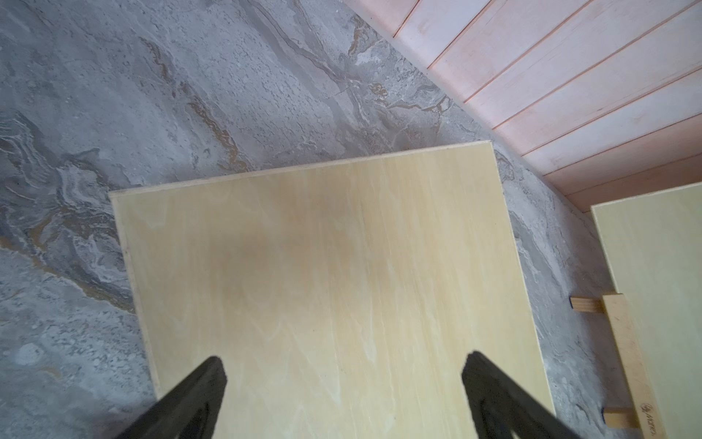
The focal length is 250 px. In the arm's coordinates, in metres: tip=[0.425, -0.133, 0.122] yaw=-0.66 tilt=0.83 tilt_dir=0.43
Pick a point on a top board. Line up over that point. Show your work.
Top board: at (340, 275)
Where the gripper would land: (292, 333)
Offset right in the image: about 0.029 m
Offset up in the image: about 0.035 m
Image right, in the arm's axes = (cos(yaw), sin(yaw)) = (cos(-0.66), sin(-0.66)) = (0.790, -0.613)
Image up, in the arm's axes = (-sin(yaw), cos(yaw)) = (0.613, 0.790)
Move = offset right * image right + offset up * image up = 0.029 * (0.790, -0.613) + 0.035 * (0.613, 0.790) = (0.044, 0.010) m
New position = tip + move = (0.425, -0.133) + (0.044, 0.010) = (0.469, -0.123) m
Distance to move = sqrt(0.044^2 + 0.010^2) = 0.045 m
Lined up before the move (within 0.02 m)? 0.045 >= 0.02, so no
